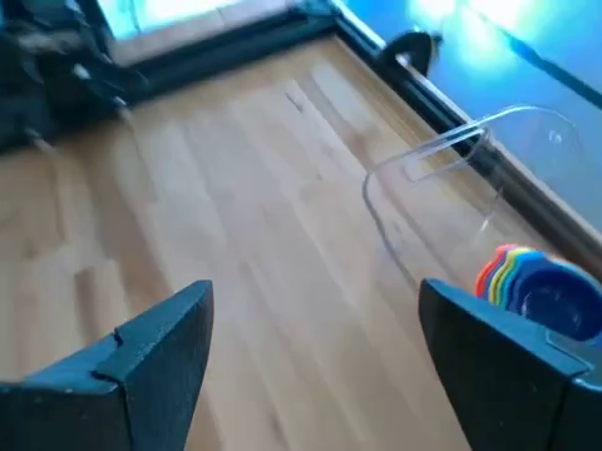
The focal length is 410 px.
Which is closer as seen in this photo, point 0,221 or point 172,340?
point 172,340

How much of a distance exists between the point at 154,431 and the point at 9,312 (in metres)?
0.391

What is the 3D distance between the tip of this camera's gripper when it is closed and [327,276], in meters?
0.257

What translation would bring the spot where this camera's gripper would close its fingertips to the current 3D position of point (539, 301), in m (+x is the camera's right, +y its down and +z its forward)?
(0.147, 0.030, 0.155)

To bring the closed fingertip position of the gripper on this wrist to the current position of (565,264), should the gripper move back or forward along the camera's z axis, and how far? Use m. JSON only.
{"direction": "forward", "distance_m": 0.162}

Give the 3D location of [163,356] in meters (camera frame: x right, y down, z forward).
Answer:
(-0.024, 0.023, 0.070)

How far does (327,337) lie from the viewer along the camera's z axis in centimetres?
33.3

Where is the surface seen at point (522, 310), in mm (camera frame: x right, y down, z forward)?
(139, 53, 260)

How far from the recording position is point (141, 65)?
1.789 ft

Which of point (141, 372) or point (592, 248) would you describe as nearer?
point (141, 372)

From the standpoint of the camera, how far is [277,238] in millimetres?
391

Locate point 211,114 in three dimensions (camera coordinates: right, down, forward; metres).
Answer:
(-0.113, -0.139, 0.504)

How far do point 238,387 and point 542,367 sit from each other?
0.284 metres

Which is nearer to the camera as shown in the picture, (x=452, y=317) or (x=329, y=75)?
(x=452, y=317)

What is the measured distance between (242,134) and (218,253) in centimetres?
16.3

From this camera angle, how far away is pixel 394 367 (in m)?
0.316

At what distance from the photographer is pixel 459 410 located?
0.089 meters

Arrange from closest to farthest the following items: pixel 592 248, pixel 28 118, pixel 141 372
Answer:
pixel 141 372 → pixel 592 248 → pixel 28 118

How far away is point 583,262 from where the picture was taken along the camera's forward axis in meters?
0.346

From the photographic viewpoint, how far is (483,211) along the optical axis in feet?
1.288

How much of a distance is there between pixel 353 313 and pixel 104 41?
0.510 meters

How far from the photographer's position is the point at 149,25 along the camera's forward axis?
0.639m

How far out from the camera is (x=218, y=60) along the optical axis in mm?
543

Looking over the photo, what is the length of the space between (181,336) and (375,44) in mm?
538

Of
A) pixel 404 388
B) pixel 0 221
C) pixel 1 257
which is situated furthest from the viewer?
pixel 0 221

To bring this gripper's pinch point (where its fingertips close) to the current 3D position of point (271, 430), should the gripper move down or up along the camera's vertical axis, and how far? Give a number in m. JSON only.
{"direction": "down", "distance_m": 0.131}

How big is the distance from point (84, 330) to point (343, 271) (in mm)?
236
